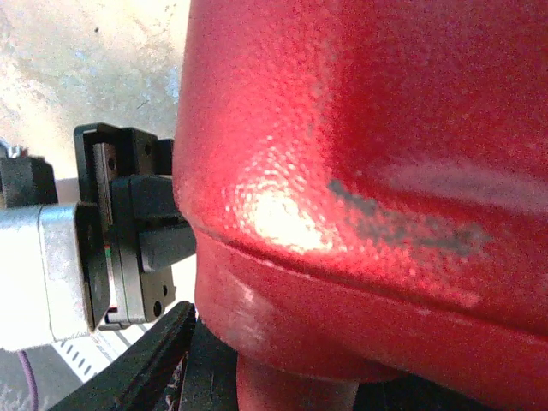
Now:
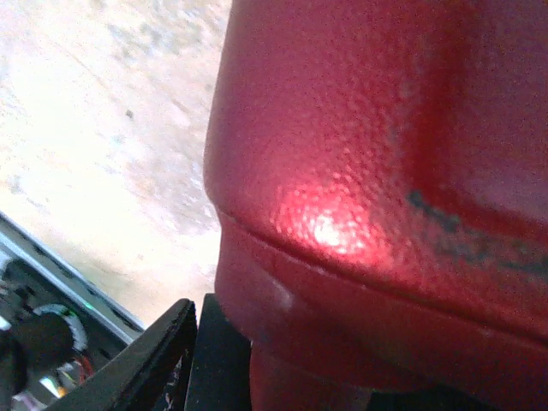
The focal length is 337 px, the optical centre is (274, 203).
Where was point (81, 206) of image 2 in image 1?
[48, 115]
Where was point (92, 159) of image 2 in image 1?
[60, 71]
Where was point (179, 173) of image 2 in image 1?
[133, 88]
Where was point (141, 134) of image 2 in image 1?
[105, 49]
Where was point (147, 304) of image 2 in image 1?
hidden
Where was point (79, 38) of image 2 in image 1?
out of view
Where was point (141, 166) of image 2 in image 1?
[102, 80]
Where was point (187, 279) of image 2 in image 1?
hidden
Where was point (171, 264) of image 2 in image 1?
hidden
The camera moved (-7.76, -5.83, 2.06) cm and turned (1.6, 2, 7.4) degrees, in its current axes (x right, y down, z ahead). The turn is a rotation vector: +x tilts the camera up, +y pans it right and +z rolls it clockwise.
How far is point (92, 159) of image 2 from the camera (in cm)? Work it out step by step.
Match in image 1: (60, 71)
Lens distortion: small
Without the rotation = (60, 71) rotated by (-1.6, -2, -7.4) degrees = (30, 108)
Disparity in x = 30 - 92 = -62 px
Pixels from centre = 30 - 274 = -244 px
Depth = (focal length * move right - pixels from centre * move ahead) / disparity = (337 * (-7.76) - (-244) * 2.06) / (-62) = (-2615.12 - (-502.64)) / (-62) = -2112.48 / (-62) = 34.1 cm
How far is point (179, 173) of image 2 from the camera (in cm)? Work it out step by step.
Match in image 1: (133, 88)
Lens distortion: small
Without the rotation = (133, 88) rotated by (-1.6, -2, -7.4) degrees = (107, 117)
Disparity in x = 107 - 179 = -72 px
Pixels from centre = 107 - 274 = -167 px
Depth = (focal length * move right - pixels from centre * move ahead) / disparity = (337 * (-7.76) - (-167) * 2.06) / (-72) = (-2615.12 - (-344.02)) / (-72) = -2271.1 / (-72) = 31.5 cm
